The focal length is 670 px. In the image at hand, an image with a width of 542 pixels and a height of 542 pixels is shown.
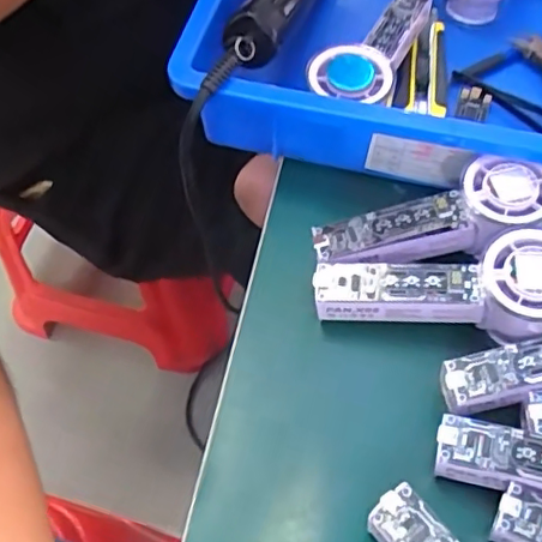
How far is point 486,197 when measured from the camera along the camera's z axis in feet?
1.26

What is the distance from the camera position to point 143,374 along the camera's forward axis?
122.1cm

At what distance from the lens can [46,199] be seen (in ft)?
2.38

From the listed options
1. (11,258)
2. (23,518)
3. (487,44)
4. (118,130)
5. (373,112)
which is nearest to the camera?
(23,518)

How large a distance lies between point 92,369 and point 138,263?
532 millimetres

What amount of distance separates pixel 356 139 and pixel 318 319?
0.12 meters

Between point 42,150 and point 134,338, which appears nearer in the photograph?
point 42,150

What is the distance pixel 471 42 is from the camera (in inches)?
21.61

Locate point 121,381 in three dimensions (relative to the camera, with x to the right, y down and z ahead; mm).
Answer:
(-265, 197, 1229)

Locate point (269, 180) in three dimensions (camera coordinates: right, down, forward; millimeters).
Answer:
(-1, -84, 617)

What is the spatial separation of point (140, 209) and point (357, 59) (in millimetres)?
322

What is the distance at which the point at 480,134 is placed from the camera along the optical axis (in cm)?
38.6

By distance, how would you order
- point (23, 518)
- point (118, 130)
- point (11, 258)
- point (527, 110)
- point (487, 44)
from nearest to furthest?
1. point (23, 518)
2. point (527, 110)
3. point (487, 44)
4. point (118, 130)
5. point (11, 258)

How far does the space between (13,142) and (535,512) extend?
568mm

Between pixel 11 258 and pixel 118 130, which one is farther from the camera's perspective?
pixel 11 258

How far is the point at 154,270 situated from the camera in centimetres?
77.2

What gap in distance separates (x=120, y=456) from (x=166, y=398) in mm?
141

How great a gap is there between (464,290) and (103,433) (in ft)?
3.33

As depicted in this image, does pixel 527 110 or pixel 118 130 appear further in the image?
pixel 118 130

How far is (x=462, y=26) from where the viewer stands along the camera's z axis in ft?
1.80

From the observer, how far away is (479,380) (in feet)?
1.15

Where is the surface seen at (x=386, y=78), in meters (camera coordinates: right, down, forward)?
(0.076, -0.127, 0.433)

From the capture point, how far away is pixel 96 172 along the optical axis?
668 mm
